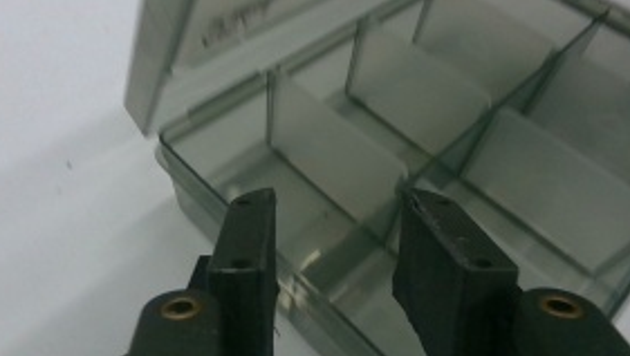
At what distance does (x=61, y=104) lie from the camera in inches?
8.32

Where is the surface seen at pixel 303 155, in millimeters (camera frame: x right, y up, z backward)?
(-4, 8, -188)

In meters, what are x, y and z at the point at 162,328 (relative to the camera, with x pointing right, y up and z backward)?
(-0.021, -0.020, -0.064)

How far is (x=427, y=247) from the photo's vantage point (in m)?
0.089

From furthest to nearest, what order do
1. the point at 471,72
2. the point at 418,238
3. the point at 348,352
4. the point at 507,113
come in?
the point at 471,72, the point at 507,113, the point at 348,352, the point at 418,238

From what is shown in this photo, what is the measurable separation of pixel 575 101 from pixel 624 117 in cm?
1.9

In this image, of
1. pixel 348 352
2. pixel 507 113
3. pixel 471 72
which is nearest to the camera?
pixel 348 352

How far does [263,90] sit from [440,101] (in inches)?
2.71

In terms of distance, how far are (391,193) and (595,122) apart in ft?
0.346

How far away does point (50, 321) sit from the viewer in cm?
15.4

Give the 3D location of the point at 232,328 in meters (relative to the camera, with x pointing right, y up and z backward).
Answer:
(-0.013, -0.023, -0.074)

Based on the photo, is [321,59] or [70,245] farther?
[321,59]

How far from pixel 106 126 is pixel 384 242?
12.7 cm

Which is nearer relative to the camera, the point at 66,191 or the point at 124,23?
the point at 66,191

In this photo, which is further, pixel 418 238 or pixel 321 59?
pixel 321 59

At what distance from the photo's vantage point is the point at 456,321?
0.076 metres

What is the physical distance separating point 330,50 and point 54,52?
0.136 meters

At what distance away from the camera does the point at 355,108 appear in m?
0.224

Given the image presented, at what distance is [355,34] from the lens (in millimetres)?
199

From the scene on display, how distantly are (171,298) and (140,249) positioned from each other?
4.33 inches

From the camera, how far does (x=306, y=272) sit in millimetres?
135

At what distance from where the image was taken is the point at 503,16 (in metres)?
0.206

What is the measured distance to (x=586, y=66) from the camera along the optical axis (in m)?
0.192
